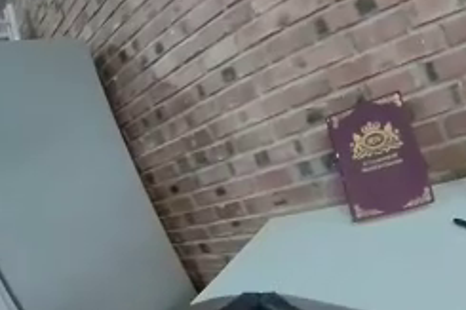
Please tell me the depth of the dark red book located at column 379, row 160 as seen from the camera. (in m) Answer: approximately 0.516 m
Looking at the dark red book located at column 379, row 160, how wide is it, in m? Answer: approximately 0.150 m
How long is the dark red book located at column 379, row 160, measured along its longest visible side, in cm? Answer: approximately 22.1 cm
